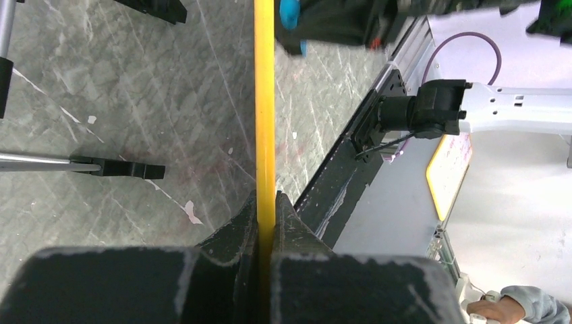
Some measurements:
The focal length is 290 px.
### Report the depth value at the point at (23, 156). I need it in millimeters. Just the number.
222

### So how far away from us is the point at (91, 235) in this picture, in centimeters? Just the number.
25.7

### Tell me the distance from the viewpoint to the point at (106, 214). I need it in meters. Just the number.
0.265

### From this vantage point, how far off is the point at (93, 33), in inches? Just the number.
9.6

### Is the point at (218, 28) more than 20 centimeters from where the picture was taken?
yes

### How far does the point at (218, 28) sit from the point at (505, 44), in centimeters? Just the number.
61.2

